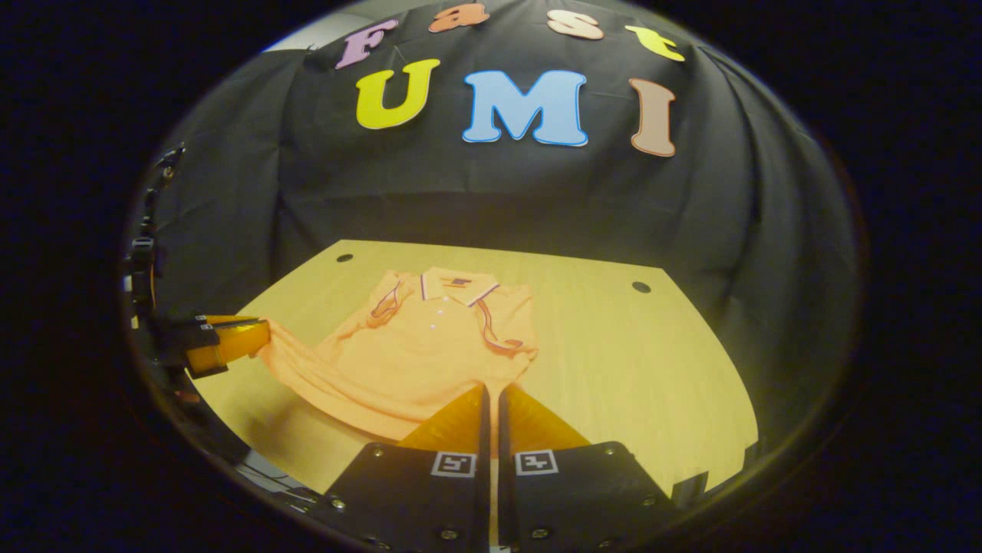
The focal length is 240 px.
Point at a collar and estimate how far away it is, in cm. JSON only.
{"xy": [445, 283], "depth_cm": 52.2}
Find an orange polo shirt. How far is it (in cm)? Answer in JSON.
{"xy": [438, 336], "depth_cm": 38.4}
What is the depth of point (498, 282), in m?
0.54
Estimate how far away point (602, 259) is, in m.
0.69
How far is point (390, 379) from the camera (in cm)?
30.0
